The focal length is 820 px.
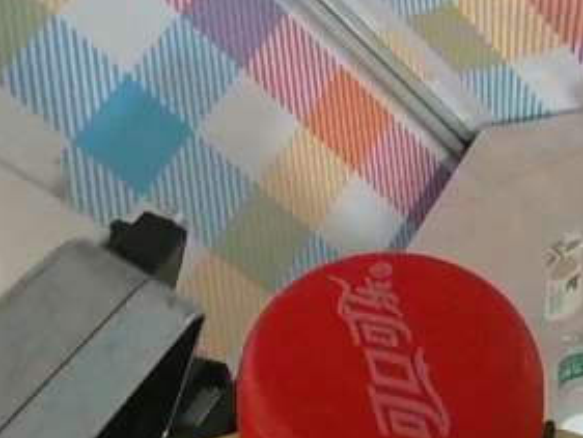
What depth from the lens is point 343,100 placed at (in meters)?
0.94

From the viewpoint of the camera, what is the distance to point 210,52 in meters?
0.87

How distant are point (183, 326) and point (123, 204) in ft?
2.36

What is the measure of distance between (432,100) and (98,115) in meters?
0.38

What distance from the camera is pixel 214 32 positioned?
872mm

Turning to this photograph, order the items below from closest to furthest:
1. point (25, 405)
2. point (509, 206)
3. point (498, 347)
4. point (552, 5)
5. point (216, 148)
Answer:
point (498, 347), point (25, 405), point (552, 5), point (509, 206), point (216, 148)

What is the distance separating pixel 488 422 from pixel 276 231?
82.8 cm

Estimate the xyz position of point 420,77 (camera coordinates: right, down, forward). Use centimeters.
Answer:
(15.1, -16.5, 93.8)

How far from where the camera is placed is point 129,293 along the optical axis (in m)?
0.13

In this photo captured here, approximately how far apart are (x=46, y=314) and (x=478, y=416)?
74 mm

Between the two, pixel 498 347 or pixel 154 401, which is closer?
pixel 498 347

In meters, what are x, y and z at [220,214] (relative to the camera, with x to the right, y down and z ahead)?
(-0.072, -0.005, 0.874)

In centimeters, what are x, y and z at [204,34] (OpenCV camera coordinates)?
(-9.0, -19.5, 86.7)

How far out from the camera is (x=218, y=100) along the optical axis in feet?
2.87

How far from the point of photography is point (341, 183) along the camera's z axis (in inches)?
36.91

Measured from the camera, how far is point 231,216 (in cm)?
87.9

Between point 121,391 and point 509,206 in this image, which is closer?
point 121,391

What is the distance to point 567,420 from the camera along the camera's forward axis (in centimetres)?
48.9

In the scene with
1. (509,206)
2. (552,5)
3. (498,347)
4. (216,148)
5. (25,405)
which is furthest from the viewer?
(216,148)

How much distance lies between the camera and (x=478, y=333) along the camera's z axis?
8.2cm

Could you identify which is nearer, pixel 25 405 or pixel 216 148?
pixel 25 405

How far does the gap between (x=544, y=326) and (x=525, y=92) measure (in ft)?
0.99

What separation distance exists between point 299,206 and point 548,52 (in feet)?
1.05
